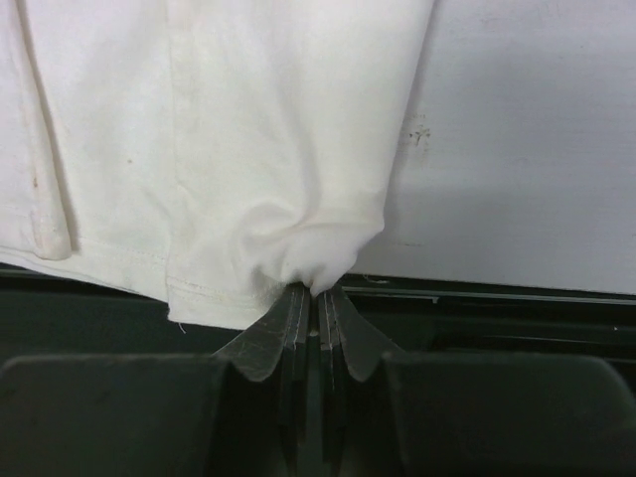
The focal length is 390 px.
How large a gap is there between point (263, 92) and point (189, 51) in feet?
0.097

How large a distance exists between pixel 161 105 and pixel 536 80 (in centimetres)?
13.0

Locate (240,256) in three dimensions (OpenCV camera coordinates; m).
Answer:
(-0.028, 0.007, 0.148)

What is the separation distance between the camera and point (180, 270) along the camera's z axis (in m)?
0.164

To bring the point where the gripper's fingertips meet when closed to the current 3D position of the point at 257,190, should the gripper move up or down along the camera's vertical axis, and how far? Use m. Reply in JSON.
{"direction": "up", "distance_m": 0.036}

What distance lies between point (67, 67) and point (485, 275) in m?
0.180

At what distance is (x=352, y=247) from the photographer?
13.7 cm

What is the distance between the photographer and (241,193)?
5.91 inches

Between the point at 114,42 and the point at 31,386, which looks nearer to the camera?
the point at 31,386

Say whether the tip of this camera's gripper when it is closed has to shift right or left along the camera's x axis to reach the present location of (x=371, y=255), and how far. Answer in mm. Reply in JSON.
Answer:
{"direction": "right", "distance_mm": 25}

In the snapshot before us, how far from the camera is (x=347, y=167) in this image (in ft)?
0.459

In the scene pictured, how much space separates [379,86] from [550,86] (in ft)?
0.177

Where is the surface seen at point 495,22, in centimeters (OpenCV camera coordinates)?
(5.5, -6.6, 11.8)

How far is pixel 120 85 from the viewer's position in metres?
0.146

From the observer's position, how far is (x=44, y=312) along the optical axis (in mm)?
210

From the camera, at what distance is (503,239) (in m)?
0.147

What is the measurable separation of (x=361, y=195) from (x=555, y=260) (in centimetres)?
7.8

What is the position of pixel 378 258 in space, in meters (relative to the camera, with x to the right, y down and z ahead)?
(0.025, 0.009, 0.160)

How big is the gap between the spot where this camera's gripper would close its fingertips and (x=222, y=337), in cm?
6.8

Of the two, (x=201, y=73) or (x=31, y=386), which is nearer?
(x=31, y=386)

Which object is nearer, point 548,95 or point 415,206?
point 548,95

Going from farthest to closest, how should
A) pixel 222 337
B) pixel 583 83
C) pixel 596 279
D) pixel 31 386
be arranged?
pixel 222 337 → pixel 596 279 → pixel 583 83 → pixel 31 386

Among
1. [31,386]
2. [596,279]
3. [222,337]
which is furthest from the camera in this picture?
[222,337]

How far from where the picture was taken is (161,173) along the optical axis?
0.515ft

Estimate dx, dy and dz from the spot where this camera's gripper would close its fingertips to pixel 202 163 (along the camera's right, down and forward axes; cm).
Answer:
(-4.1, -4.7, 0.1)

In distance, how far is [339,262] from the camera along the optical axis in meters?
0.135

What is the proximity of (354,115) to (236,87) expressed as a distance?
4.2cm
